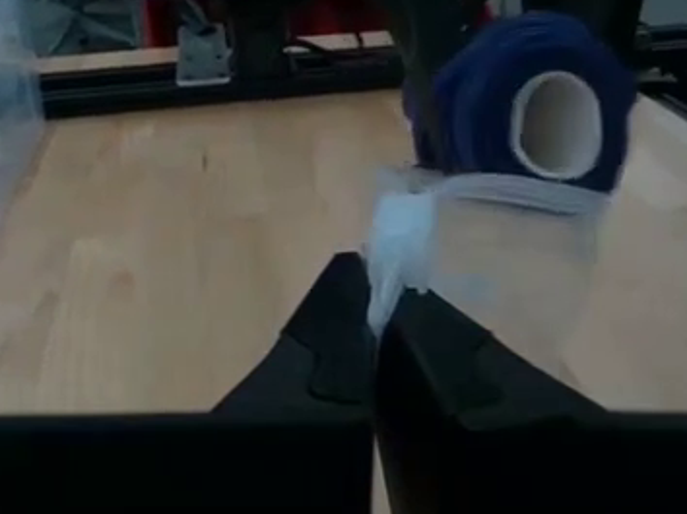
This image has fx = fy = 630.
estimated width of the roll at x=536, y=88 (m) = 0.040
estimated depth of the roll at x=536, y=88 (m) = 0.128
